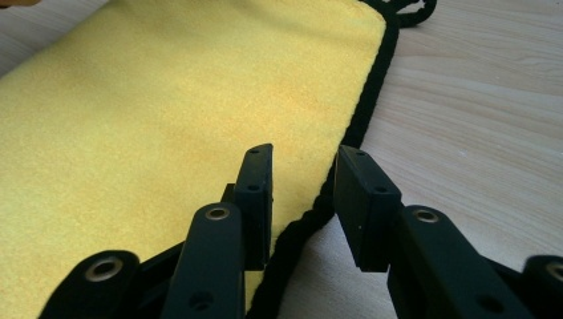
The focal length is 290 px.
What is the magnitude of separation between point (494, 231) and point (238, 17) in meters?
0.205

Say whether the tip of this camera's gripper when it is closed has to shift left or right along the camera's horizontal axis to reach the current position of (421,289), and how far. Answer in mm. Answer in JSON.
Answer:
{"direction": "right", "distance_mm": 19}

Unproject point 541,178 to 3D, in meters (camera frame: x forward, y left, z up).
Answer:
(0.148, -0.135, -0.010)

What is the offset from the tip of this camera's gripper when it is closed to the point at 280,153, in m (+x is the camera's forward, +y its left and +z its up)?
(0.042, 0.009, 0.012)

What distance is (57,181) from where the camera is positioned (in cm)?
14.4

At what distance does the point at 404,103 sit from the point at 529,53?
0.113 metres

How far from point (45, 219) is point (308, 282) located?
0.405 feet

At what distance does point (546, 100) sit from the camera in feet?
0.588

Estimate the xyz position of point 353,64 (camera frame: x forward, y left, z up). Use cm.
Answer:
(18.9, -4.8, 6.3)

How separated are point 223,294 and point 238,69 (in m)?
0.162

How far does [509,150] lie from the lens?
0.517 feet

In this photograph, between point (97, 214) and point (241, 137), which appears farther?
point (241, 137)

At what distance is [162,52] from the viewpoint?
0.640ft

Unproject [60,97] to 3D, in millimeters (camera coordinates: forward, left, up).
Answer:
(173, 134, 38)

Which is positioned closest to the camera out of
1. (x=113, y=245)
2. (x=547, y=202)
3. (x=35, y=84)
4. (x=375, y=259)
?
(x=375, y=259)

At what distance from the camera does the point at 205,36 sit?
203 mm

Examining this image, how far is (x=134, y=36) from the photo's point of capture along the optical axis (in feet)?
0.665

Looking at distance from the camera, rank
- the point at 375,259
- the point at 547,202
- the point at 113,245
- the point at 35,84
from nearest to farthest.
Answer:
the point at 375,259 → the point at 113,245 → the point at 547,202 → the point at 35,84

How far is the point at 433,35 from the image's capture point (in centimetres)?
21.7

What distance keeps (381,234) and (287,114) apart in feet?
0.343

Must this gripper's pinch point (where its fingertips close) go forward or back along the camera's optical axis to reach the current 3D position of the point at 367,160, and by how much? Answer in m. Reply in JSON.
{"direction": "back", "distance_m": 0.019}

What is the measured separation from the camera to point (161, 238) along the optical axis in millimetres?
118

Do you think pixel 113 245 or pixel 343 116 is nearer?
pixel 113 245

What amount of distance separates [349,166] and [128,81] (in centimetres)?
15.8

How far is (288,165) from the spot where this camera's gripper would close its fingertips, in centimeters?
3.9

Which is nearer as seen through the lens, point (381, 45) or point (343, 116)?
point (343, 116)

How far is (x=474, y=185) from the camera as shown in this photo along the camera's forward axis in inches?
5.75
